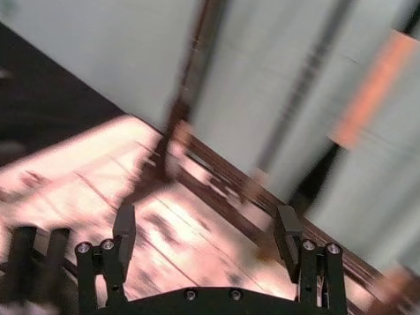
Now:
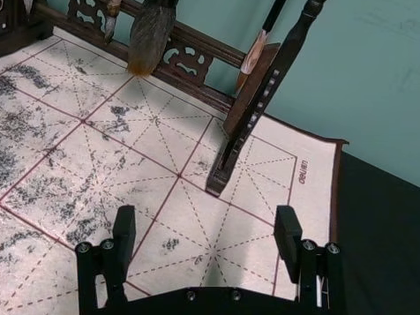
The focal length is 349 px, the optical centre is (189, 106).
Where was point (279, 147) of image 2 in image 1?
out of view
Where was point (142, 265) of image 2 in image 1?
out of view
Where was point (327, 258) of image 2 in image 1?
on the gripper
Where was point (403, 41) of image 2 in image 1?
out of view
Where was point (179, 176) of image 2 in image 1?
out of view
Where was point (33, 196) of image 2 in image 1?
out of view
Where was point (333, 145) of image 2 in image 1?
out of view
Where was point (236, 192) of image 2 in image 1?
out of view
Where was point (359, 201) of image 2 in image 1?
out of view
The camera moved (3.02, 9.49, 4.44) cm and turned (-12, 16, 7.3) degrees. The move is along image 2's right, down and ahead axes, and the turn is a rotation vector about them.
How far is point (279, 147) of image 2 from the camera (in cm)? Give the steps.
Match in image 1: out of view, so can't triangulate
Depth ~ 37.2 cm
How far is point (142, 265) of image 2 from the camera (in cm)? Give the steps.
Match in image 1: out of view, so can't triangulate
Depth ~ 23.6 cm
